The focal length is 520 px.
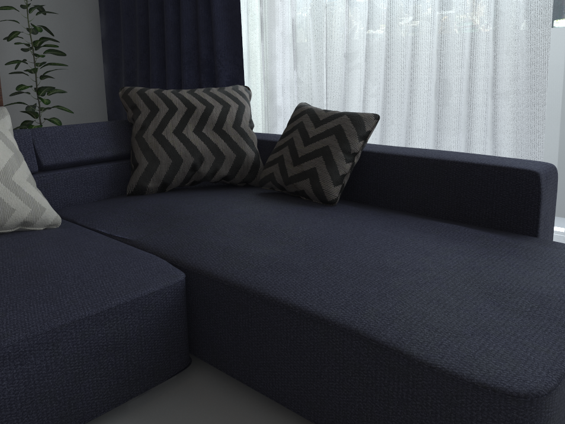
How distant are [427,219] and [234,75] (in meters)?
1.86

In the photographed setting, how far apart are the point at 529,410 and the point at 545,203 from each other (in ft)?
2.96

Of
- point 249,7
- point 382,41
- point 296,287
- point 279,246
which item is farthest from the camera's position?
point 249,7

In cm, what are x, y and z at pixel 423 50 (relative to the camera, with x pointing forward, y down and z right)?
(240, -76, 66)

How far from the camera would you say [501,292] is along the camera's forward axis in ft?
3.95

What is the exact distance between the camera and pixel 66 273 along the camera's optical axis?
132 cm

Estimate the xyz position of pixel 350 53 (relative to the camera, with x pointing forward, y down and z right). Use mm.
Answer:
(2617, -806, 346)

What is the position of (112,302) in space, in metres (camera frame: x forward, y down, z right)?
(1.21, 0.21, -0.39)

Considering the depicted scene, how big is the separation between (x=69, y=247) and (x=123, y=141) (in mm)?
792

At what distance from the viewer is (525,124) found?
2171 mm

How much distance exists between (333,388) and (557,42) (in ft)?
5.79

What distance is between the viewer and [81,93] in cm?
405

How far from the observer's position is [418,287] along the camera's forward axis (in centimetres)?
121

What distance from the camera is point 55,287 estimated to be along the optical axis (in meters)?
1.25

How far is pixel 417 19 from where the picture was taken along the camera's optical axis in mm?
2363

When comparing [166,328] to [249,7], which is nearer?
[166,328]

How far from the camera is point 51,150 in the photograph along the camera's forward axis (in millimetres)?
1968

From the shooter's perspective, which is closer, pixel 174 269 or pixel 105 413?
pixel 105 413

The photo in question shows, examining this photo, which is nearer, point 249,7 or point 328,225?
point 328,225

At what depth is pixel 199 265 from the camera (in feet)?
4.58

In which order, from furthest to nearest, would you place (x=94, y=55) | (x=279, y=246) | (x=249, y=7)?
(x=94, y=55) > (x=249, y=7) > (x=279, y=246)

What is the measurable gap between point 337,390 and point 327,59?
2.01 m

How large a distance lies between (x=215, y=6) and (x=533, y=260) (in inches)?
96.6
